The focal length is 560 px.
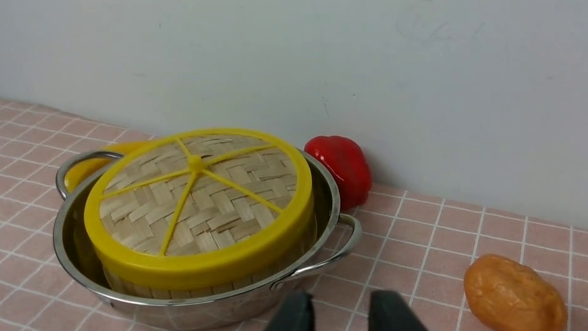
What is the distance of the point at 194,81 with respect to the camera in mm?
786

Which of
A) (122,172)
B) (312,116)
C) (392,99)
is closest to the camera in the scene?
(122,172)

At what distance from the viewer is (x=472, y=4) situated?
57.1 cm

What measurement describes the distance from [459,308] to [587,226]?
8.46 inches

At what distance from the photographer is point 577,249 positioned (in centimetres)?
59.5

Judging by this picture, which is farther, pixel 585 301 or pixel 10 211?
pixel 10 211

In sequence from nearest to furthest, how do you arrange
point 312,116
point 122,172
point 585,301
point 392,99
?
point 585,301 < point 122,172 < point 392,99 < point 312,116

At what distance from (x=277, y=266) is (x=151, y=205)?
13.4 cm

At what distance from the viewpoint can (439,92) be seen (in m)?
0.63

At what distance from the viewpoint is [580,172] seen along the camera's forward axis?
0.61m

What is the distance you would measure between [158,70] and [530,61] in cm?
49.2

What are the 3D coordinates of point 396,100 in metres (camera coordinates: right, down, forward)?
(0.121, -0.077, 0.662)

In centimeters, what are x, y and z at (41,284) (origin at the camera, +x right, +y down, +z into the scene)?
(-26.8, 12.6, 61.2)

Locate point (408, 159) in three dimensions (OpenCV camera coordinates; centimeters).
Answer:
(14.3, -0.7, 69.7)

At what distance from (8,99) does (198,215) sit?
64.5cm

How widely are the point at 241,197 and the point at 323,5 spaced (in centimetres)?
25.0

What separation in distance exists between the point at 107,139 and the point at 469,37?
55.7cm

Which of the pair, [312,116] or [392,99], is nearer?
[392,99]

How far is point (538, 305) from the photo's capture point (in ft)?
1.52

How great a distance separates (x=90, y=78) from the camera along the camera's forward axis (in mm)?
878

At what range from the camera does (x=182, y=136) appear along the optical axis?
2.105 feet

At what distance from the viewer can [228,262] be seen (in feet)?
1.61
